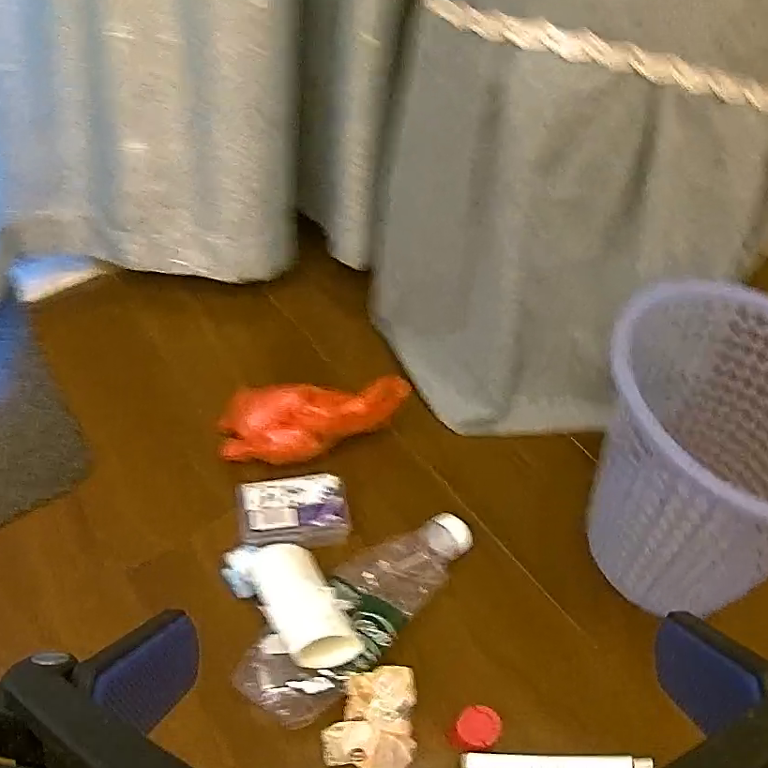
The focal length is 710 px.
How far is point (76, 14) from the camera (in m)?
0.494
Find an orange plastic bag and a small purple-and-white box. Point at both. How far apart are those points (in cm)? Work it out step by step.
Orange plastic bag: pixel (306, 422), depth: about 61.0 cm
Small purple-and-white box: pixel (296, 505), depth: about 58.4 cm
Gap in the image plane: about 7.1 cm
Depth gap = 61.0 - 58.4 = 2.6 cm
Straight-line distance = sqrt(gap in the image plane^2 + depth gap^2) = sqrt(7.1^2 + 2.6^2) = 7.6 cm
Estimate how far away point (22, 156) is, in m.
0.588
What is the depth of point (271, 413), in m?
0.600
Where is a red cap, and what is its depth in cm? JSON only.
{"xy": [478, 725], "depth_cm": 48.5}
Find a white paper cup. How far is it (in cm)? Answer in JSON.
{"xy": [306, 601], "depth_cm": 48.1}
